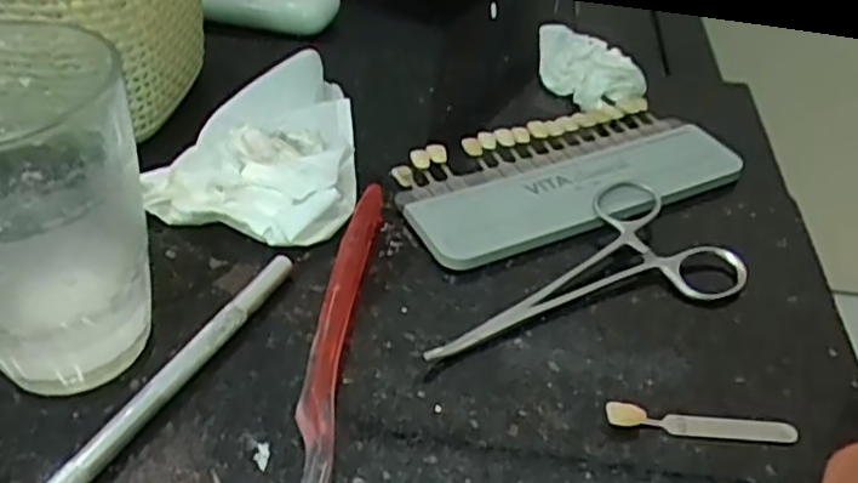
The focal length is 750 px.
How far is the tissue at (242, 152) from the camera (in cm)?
31.9
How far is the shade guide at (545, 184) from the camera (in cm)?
31.8
